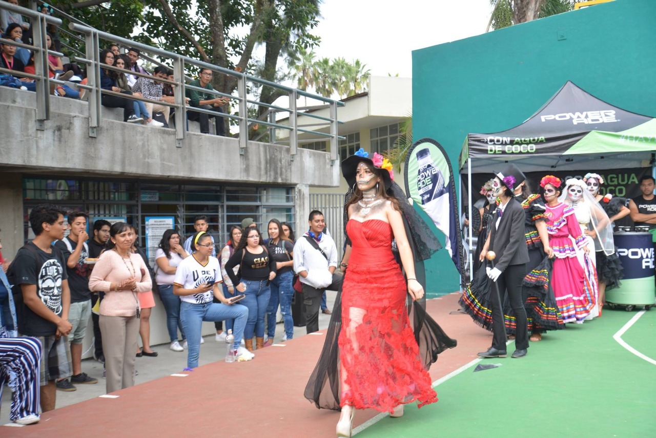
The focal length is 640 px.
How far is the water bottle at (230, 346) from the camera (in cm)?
733.6
